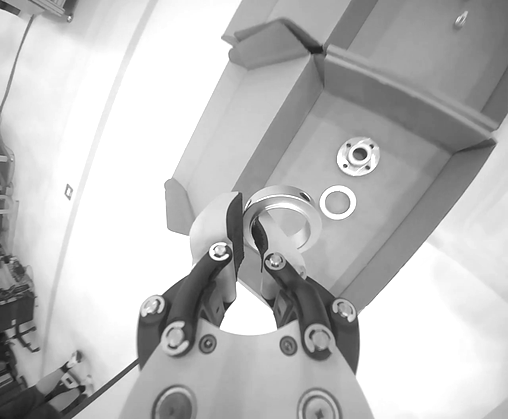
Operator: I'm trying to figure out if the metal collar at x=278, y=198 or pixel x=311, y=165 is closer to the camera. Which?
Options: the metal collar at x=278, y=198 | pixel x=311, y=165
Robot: the metal collar at x=278, y=198
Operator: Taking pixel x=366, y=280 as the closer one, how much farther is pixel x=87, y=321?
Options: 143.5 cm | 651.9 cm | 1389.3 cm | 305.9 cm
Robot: 143.5 cm
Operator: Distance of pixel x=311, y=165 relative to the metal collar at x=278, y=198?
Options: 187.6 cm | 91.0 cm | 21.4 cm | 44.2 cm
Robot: 21.4 cm
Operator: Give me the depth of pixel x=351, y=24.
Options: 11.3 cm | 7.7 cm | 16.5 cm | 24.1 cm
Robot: 24.1 cm
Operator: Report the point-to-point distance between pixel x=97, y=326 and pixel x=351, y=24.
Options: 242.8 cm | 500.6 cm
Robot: 242.8 cm
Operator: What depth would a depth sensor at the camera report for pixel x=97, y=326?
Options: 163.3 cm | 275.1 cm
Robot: 163.3 cm
